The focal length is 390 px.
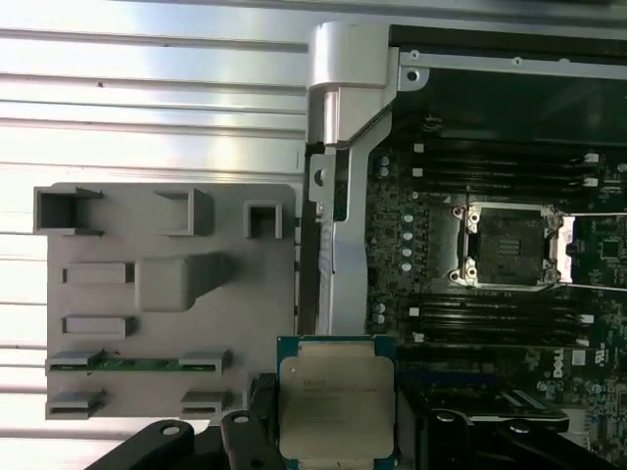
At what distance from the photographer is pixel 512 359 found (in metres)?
0.338

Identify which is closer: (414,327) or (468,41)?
(468,41)

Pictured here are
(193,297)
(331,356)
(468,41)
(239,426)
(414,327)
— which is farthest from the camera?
(414,327)

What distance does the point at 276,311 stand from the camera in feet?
1.131

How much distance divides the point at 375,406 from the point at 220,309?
0.225 meters

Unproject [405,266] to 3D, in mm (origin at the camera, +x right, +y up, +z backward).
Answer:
(79, -22, -328)

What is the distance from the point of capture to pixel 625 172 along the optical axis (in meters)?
0.340

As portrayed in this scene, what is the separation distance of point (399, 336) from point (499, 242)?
11.9 centimetres

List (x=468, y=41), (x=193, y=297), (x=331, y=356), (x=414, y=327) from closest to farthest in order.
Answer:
(x=331, y=356) < (x=468, y=41) < (x=193, y=297) < (x=414, y=327)

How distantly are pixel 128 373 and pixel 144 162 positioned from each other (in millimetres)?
189

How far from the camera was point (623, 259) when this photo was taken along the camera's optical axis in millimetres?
340

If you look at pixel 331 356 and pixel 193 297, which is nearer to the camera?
pixel 331 356

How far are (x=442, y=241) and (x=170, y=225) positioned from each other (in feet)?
0.778

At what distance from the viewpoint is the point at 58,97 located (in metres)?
0.346

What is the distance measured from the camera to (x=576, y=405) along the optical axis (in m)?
0.338

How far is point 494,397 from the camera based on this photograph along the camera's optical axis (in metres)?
0.294

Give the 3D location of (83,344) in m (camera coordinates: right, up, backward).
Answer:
(-0.200, -0.091, -0.338)

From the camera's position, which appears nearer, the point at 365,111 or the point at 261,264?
the point at 365,111

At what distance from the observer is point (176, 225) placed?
1.119 feet

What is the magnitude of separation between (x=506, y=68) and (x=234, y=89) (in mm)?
237

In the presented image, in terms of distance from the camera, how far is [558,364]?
339mm

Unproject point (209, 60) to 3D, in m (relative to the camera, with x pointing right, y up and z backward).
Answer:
(-0.093, 0.163, -0.348)

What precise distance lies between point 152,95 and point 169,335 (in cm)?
21.6
